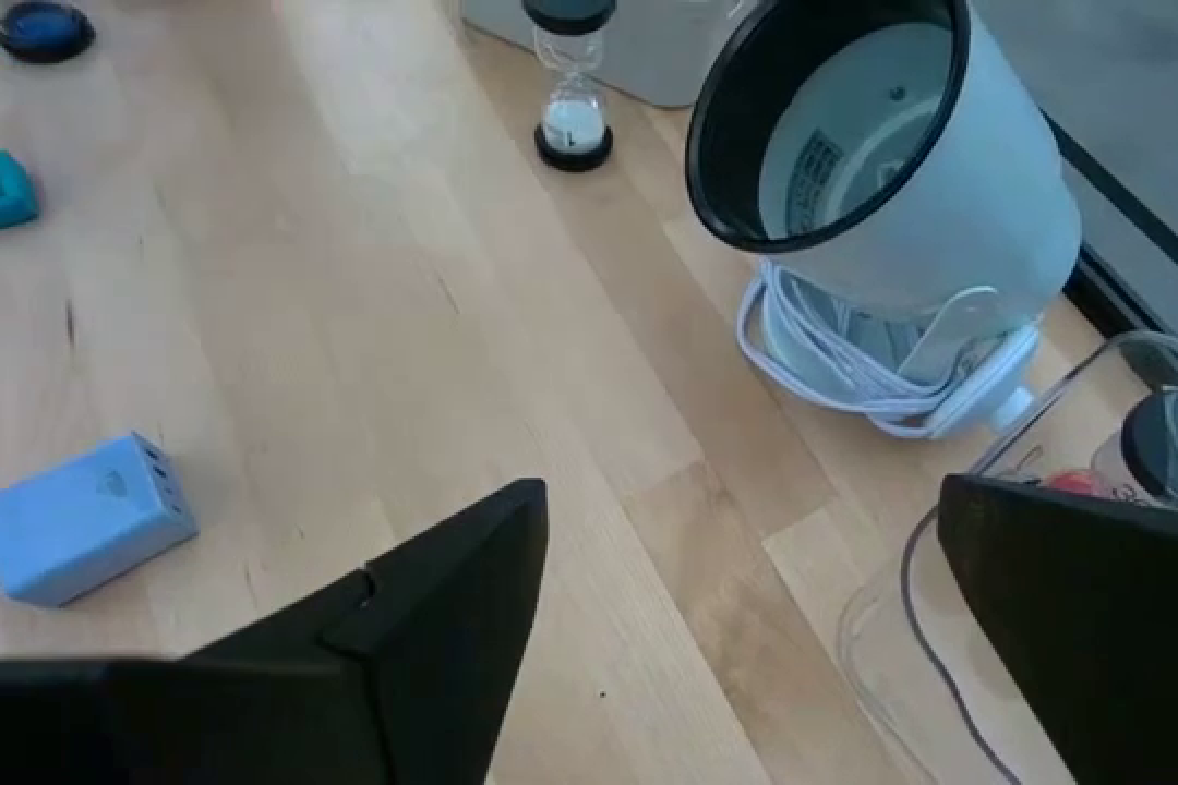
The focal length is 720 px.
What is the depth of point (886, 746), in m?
0.291
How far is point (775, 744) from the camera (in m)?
0.287
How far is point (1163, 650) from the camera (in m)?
0.064
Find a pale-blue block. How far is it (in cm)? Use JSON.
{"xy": [94, 513], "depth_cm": 27.2}
